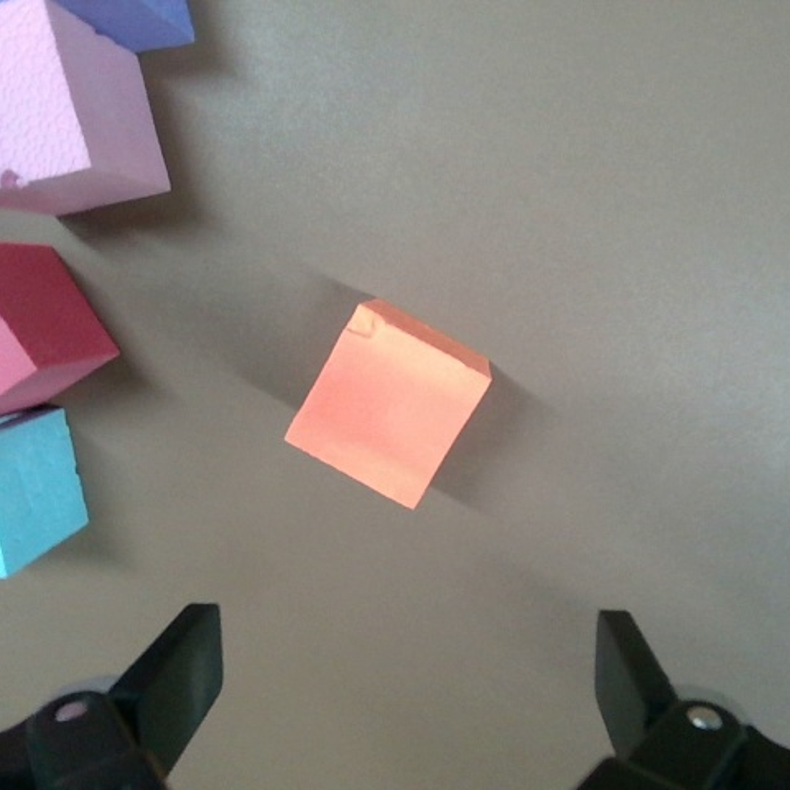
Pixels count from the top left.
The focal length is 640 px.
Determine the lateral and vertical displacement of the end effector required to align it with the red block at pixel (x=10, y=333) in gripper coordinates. Left 6.4 in, up 3.2 in.
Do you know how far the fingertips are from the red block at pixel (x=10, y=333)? 8.1 in.
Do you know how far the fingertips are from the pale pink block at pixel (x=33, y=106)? 9.1 in.
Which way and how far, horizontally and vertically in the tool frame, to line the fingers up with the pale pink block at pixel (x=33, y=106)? Left 5.6 in, up 6.4 in.
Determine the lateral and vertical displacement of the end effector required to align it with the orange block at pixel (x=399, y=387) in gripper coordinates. Left 0.4 in, up 2.4 in.
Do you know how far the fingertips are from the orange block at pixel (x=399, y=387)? 4.2 in.
